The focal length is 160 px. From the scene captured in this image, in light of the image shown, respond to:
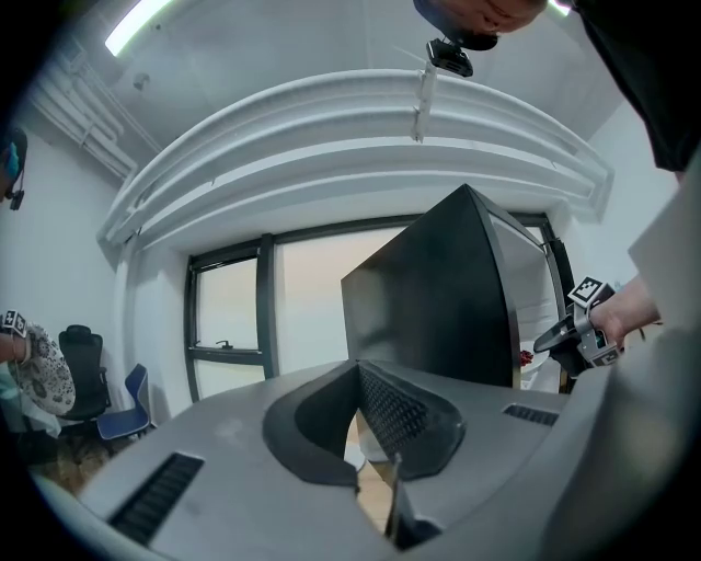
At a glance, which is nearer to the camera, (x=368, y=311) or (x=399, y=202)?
(x=368, y=311)

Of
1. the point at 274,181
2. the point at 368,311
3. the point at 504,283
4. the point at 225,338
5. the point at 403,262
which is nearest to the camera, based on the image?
the point at 504,283

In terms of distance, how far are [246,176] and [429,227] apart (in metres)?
1.159

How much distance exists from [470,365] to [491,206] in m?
0.145

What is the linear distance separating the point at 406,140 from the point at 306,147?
552 millimetres

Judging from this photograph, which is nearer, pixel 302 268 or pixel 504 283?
pixel 504 283

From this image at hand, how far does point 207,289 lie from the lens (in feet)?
3.841

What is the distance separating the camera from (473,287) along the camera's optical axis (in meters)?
0.113

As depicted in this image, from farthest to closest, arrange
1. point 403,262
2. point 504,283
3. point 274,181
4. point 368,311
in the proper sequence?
point 274,181, point 368,311, point 403,262, point 504,283

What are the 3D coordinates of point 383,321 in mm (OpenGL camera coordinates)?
(45, -60, -237)

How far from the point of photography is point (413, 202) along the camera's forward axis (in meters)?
0.970

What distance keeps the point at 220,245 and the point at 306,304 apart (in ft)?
3.040

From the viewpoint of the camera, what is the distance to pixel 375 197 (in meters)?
0.913

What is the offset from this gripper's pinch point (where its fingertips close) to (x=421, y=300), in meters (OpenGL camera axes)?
(0.064, 0.032, -0.058)

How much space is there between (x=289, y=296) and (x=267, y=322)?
22.9 centimetres

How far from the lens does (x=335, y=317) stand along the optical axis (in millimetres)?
1040

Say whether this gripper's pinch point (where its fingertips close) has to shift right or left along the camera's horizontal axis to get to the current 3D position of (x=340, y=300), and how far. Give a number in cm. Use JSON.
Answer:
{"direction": "left", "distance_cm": 9.2}

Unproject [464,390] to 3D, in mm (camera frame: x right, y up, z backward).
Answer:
(52, -52, -60)

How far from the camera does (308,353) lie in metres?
1.005

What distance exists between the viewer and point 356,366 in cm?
10.1

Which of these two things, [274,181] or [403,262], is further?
[274,181]

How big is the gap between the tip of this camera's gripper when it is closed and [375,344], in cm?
16.1

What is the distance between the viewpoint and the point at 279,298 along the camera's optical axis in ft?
3.604

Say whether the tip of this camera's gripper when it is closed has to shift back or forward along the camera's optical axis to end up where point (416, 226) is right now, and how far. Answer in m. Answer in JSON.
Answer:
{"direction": "forward", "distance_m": 0.062}

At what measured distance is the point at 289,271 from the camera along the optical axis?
1135mm

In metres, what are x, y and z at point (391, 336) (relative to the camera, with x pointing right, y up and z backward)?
(0.053, -0.078, -0.219)

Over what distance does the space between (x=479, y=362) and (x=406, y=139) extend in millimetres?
1073
